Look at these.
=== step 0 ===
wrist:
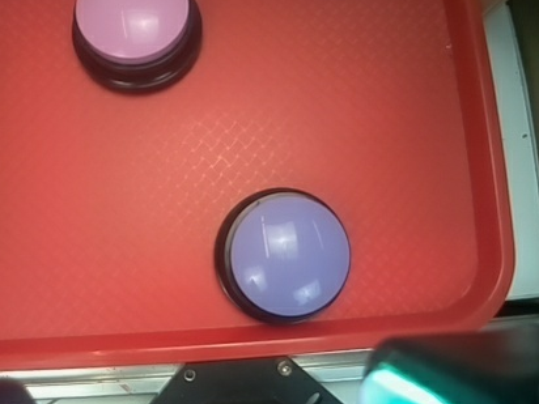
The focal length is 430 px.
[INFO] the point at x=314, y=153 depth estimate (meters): 0.33
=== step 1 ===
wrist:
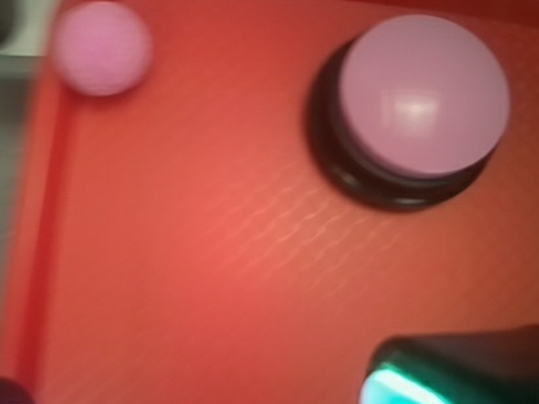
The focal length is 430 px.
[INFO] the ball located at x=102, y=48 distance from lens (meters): 0.20
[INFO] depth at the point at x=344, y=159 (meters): 0.21
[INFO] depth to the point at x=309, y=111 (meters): 0.23
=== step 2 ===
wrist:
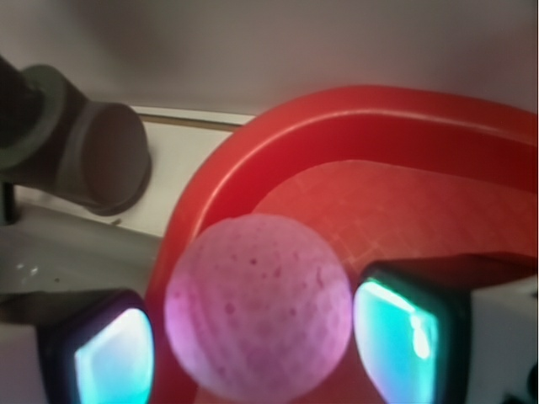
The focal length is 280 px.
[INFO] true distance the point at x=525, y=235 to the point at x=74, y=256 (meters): 0.19
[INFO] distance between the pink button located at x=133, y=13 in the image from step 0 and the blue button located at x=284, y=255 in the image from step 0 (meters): 0.19
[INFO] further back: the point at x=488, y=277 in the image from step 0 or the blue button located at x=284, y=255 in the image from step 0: point at x=488, y=277 in the image from step 0
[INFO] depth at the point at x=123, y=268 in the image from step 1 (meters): 0.21
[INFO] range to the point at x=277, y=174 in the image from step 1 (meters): 0.22
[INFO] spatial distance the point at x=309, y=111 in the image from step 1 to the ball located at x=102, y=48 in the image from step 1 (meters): 0.11
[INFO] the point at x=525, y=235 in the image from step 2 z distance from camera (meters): 0.09
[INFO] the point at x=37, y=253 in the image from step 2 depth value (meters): 0.13
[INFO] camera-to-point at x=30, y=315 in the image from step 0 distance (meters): 0.28
